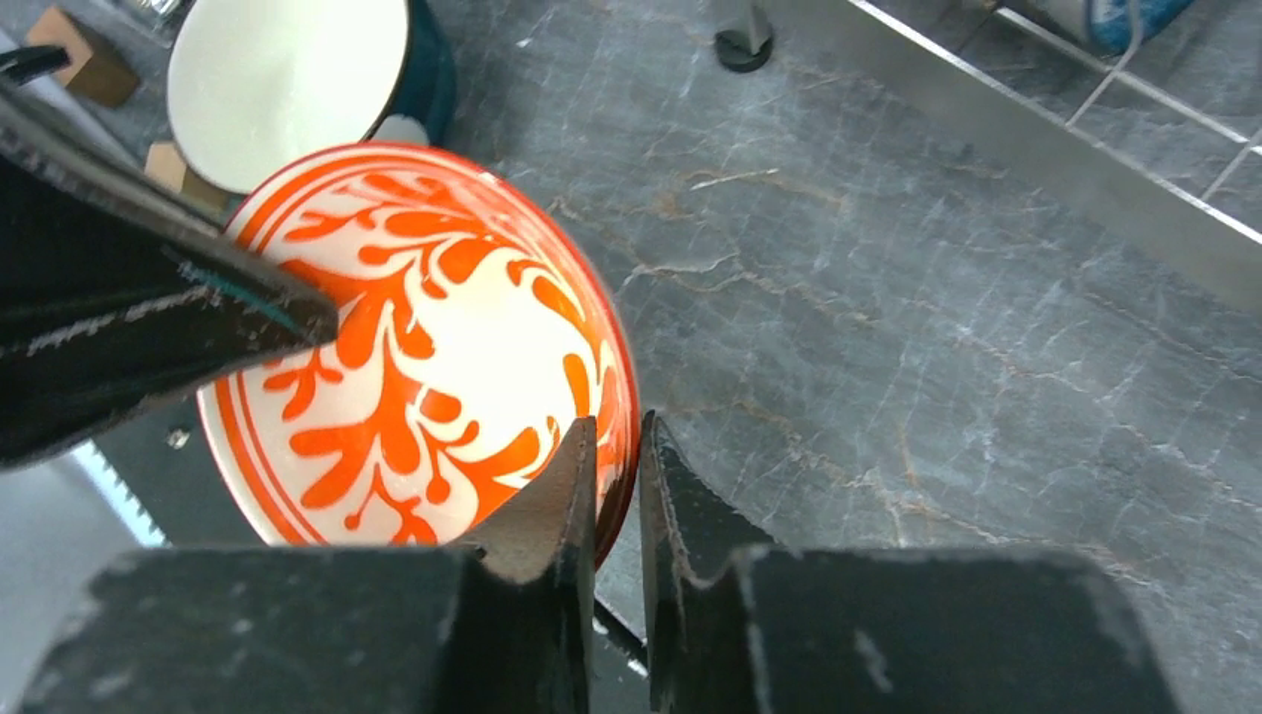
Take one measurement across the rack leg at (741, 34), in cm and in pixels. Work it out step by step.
Real size ≈ 2.2 cm
Opposite edges: (715, 37), (771, 32)
Apparent size = √((771 − 715)² + (37 − 32)²) = 56 px
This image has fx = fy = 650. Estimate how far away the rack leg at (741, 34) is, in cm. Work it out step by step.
Distance from the camera = focal length × real size / apparent size = 650 × 2.2 / 56 = 25.5 cm
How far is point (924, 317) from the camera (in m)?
0.225
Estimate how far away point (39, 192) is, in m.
0.112
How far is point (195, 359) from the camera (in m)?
0.147
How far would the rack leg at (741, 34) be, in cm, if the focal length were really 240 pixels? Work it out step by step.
Distance from the camera = focal length × real size / apparent size = 240 × 2.2 / 56 = 9.4 cm
